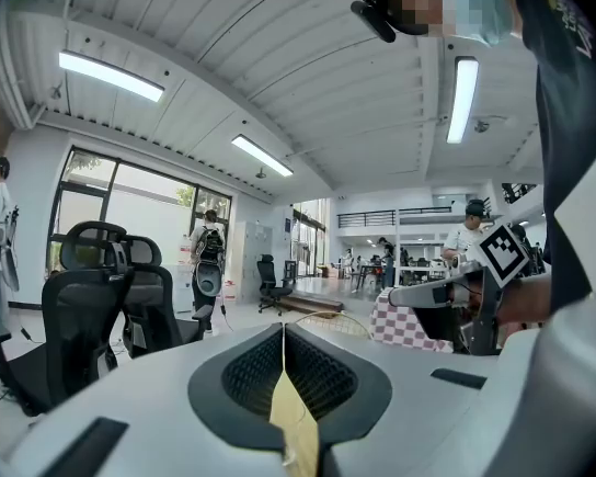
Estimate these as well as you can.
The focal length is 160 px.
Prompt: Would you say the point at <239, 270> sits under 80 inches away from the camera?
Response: No

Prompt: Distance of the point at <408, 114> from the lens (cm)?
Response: ~176.8 centimetres

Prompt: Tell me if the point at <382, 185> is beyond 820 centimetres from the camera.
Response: No

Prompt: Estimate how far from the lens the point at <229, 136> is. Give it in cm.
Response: ~235.2 centimetres

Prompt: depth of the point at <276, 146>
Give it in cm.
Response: ~269.7 centimetres

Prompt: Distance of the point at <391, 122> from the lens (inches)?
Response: ~77.5 inches

